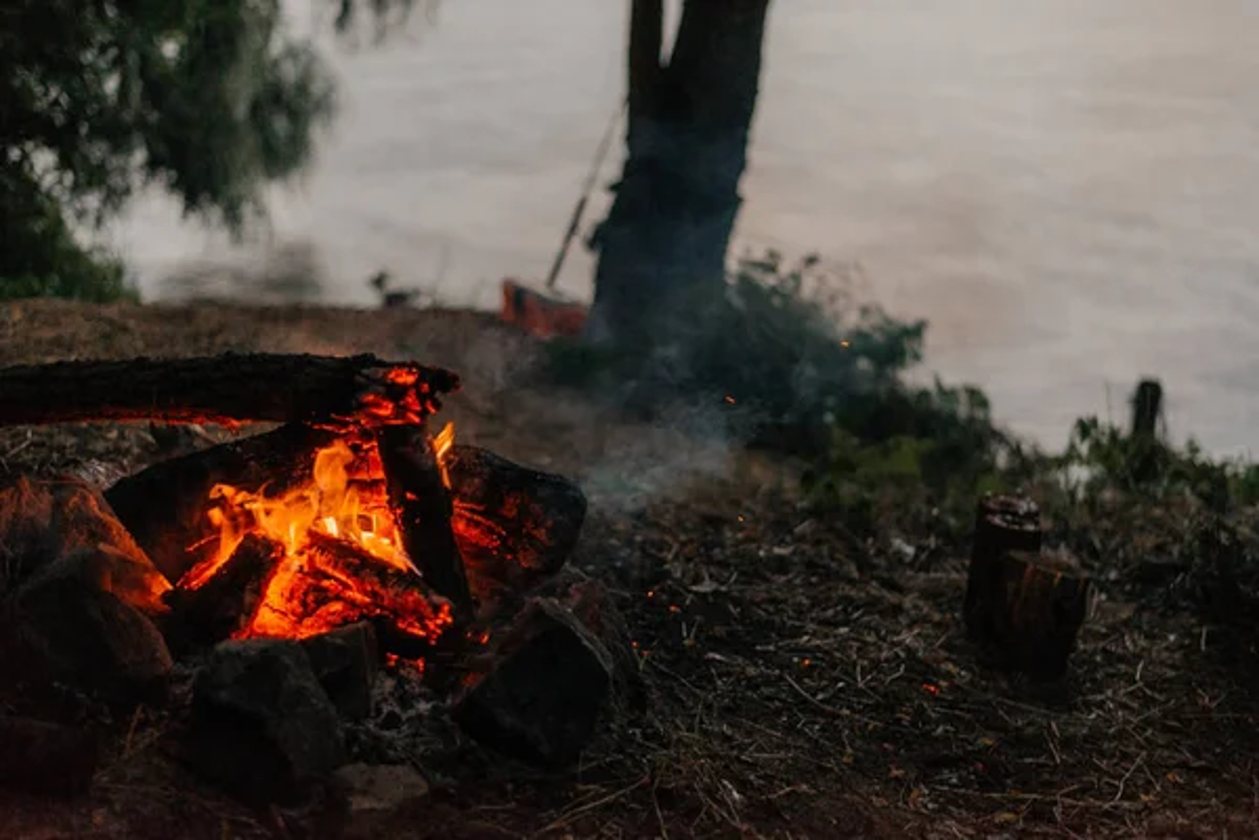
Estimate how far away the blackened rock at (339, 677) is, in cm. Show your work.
Edge pixels: (348, 624), (347, 721)
Physical size ≈ 27.5 cm
Apparent size = √((348 − 347)² + (721 − 624)²) = 97 px
Focal length ≈ 1280 px
Depth = focal length × physical size ÷ apparent size = 1280 × 27.5 ÷ 97 = 362.9 cm
